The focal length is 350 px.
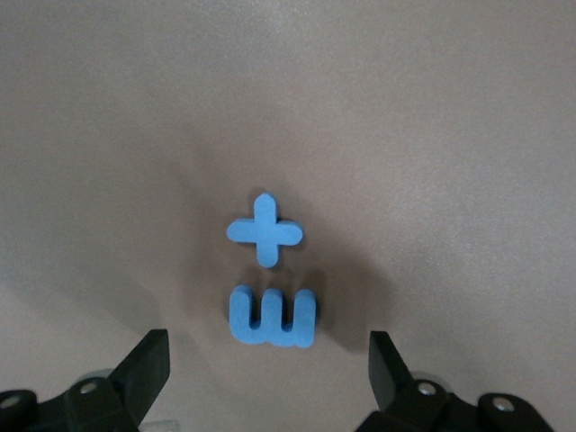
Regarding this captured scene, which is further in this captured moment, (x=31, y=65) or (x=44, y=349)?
(x=44, y=349)

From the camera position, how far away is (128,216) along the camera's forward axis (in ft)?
0.484

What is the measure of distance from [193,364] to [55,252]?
8.0cm

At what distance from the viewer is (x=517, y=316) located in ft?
0.491

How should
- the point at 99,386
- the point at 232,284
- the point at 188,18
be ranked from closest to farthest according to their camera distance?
the point at 99,386
the point at 188,18
the point at 232,284

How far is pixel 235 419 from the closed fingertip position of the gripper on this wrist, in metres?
0.038

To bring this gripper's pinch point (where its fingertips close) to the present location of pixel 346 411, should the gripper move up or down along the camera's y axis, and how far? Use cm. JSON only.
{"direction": "down", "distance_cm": 2.8}

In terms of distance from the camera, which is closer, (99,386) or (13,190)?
(99,386)

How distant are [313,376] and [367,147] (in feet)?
0.346

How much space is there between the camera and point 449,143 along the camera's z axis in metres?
0.136

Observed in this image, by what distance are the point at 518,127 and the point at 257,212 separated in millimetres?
106

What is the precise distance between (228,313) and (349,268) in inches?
2.26

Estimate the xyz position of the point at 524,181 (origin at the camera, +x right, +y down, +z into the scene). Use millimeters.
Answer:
(93, -15, 137)

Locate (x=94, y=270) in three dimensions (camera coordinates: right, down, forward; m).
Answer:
(-0.087, 0.022, 0.154)

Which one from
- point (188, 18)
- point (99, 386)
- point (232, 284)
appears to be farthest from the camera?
point (232, 284)

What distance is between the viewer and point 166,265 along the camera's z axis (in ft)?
0.498

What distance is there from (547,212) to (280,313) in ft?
0.381

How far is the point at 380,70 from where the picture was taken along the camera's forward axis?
0.430 ft

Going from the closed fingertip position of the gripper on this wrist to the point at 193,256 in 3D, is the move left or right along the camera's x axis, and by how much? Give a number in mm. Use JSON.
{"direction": "left", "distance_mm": 32}

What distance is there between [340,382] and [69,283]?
0.131 m

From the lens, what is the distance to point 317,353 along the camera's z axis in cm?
15.8

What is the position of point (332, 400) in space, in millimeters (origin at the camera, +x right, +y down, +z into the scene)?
(20, 85, 163)

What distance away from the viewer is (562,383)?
0.509 feet

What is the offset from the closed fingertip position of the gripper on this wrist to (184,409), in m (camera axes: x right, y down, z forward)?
(-0.041, 0.029, 0.003)

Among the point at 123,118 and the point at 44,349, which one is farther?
the point at 44,349

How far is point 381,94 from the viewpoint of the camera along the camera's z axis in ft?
0.436

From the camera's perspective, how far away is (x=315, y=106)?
135 millimetres
